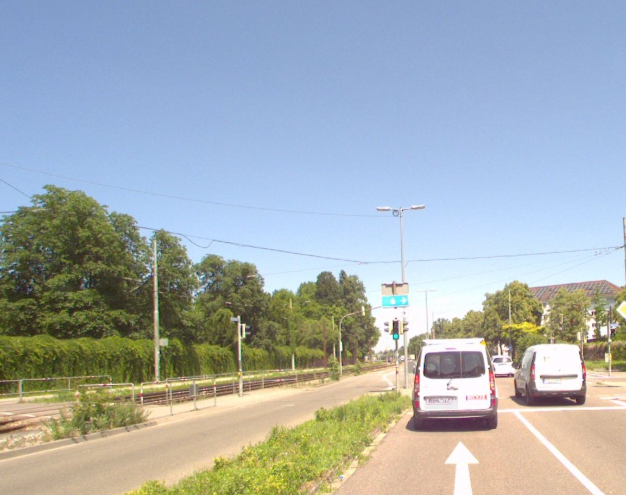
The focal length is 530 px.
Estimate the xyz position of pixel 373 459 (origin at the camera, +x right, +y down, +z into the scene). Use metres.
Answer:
(0.86, 3.04, 7.37)

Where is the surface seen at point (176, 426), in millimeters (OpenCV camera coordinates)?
(-3310, 4491, 14012)

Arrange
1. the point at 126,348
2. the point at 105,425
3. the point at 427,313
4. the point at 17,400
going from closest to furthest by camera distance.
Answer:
the point at 105,425, the point at 17,400, the point at 126,348, the point at 427,313

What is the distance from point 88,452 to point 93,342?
1100 inches

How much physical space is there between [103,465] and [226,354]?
46.4 metres

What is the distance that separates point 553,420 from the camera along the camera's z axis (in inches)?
412

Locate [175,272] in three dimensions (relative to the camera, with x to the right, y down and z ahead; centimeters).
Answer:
(-972, 216, 4405)

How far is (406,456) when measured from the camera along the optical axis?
294 inches

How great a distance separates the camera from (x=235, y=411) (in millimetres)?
17719

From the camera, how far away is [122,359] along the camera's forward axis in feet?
127

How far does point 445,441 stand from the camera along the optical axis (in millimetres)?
8668

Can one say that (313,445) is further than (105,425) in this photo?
No

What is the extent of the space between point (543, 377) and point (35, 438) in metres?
11.8

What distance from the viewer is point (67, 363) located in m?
33.9

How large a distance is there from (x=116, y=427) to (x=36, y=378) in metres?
20.7

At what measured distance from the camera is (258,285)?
68.4 metres

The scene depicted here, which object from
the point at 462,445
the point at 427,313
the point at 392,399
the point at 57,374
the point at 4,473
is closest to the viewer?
the point at 462,445

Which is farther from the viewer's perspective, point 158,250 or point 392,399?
point 158,250

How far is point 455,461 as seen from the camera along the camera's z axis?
23.1ft

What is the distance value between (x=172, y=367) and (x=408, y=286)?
27.2 m

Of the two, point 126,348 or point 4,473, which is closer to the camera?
point 4,473

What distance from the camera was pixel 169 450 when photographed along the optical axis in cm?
983

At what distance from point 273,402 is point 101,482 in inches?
537
